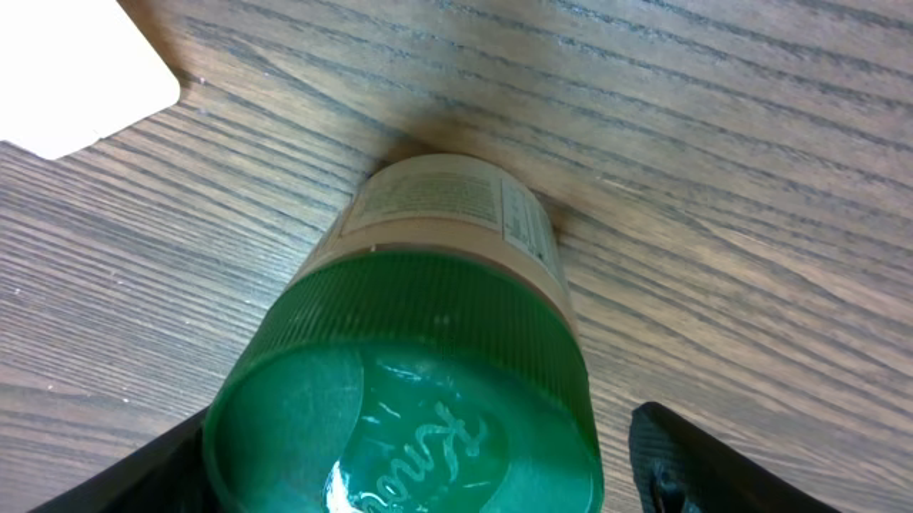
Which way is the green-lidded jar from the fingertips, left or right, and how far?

left: 7 millimetres

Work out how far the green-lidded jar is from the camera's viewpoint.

66 millimetres

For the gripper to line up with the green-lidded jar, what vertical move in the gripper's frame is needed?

up: 24 millimetres

